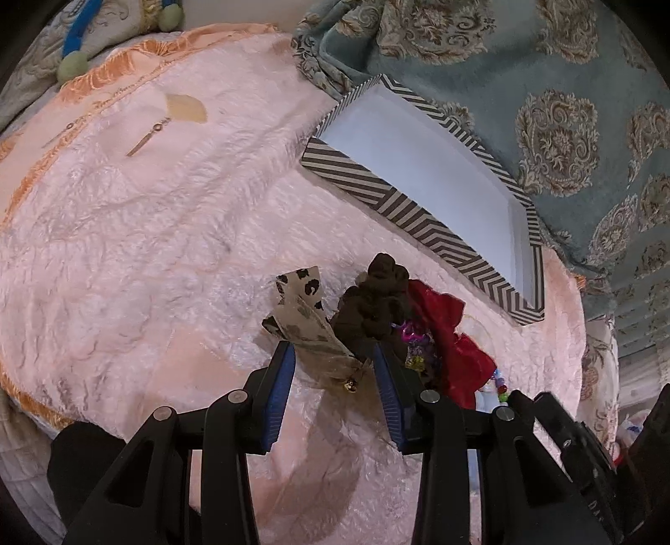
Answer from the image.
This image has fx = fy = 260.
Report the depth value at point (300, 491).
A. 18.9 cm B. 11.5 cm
B
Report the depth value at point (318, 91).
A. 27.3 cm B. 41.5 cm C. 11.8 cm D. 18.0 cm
A
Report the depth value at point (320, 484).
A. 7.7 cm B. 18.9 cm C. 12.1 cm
C
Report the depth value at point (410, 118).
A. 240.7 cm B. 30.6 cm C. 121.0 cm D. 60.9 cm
B
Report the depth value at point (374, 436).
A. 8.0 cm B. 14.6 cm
B
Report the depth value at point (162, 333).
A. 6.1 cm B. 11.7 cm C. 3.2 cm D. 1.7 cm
B
